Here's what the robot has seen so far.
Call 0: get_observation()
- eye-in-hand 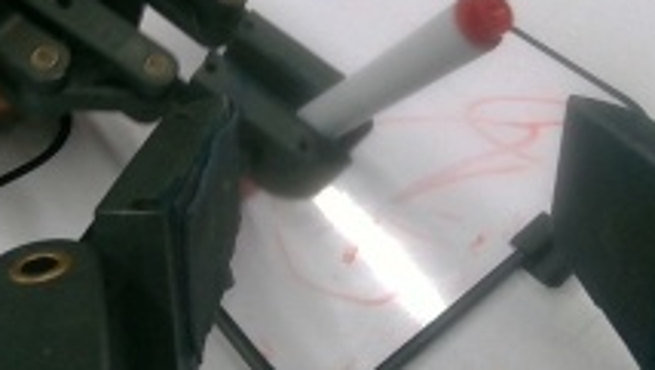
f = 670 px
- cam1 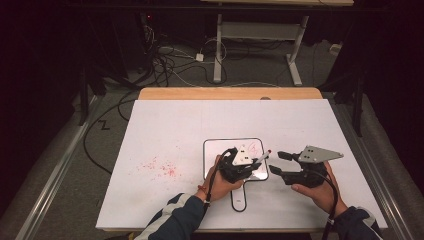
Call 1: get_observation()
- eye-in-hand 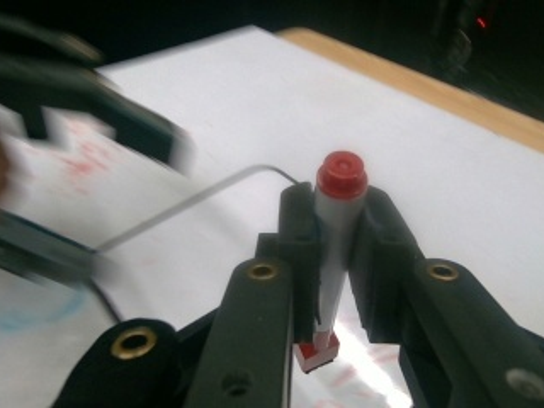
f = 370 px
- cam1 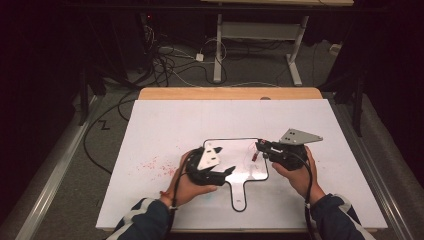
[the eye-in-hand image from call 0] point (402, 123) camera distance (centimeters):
22.7
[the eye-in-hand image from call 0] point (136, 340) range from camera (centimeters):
7.4
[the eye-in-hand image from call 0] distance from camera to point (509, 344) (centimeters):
18.2
